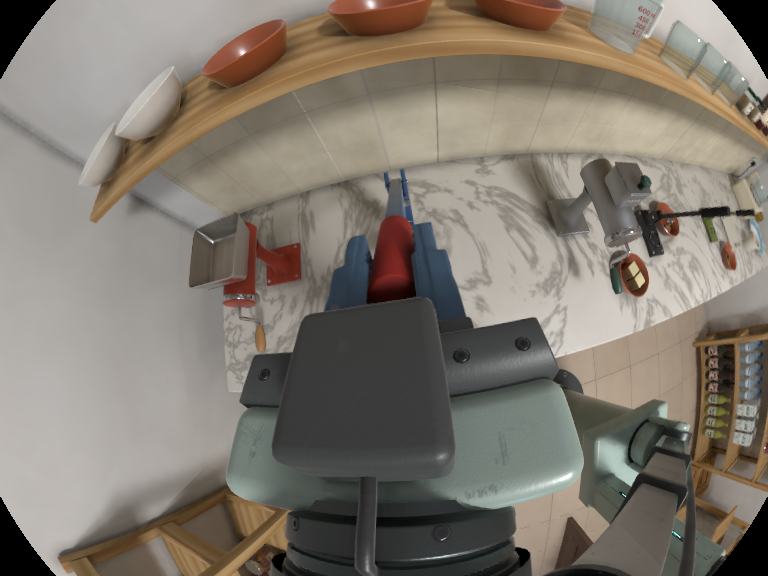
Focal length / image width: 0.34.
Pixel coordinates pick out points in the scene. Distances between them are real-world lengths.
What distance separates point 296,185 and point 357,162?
0.21 metres

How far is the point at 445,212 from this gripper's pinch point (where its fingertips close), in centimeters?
59.2

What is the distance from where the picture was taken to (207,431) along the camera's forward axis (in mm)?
723

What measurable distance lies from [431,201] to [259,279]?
569 mm

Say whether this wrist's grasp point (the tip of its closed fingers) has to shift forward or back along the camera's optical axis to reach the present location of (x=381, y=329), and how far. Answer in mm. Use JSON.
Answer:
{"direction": "back", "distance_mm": 105}

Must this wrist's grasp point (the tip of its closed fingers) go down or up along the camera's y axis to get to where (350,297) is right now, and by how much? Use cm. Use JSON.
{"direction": "down", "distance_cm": 2.7}

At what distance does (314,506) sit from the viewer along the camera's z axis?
44 millimetres

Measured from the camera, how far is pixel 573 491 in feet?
3.49

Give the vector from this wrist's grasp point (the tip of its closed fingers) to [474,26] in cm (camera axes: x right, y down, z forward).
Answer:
(10.1, -28.4, 3.0)

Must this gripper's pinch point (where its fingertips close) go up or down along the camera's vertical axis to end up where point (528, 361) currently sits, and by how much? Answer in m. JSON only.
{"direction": "down", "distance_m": 0.043}

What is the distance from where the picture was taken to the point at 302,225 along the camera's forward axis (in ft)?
2.52

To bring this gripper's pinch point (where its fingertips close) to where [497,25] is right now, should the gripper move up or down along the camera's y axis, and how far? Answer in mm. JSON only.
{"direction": "up", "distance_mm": 295}

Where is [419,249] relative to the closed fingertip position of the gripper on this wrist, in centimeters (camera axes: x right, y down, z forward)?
(1.2, 0.5, -3.1)

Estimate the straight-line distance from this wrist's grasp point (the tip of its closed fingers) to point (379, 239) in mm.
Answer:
14

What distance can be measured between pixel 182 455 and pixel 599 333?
1339 mm

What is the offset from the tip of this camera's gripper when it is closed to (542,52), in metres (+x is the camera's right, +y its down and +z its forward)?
(0.180, -0.252, 0.022)

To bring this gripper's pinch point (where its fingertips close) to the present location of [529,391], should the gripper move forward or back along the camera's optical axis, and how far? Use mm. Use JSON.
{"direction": "back", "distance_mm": 103}

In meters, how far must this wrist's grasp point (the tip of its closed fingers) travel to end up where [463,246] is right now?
0.56

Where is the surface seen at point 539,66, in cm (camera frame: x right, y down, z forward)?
(34.7, -49.4, 36.5)

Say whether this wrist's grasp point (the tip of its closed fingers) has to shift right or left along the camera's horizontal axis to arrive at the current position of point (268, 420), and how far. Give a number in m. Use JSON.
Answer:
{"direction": "left", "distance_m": 0.038}
